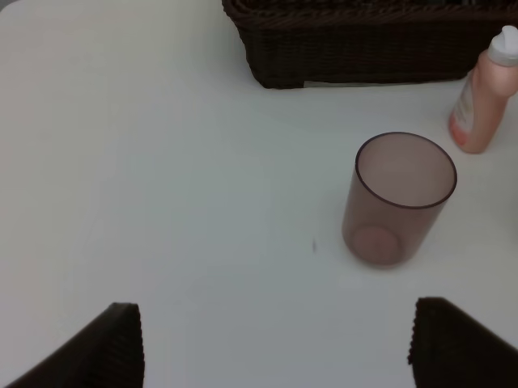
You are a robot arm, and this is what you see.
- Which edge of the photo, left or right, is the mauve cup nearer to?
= right
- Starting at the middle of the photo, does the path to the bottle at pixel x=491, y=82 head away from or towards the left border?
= away from
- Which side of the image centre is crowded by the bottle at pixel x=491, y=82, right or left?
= right
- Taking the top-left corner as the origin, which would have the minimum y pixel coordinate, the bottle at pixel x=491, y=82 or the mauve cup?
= the bottle
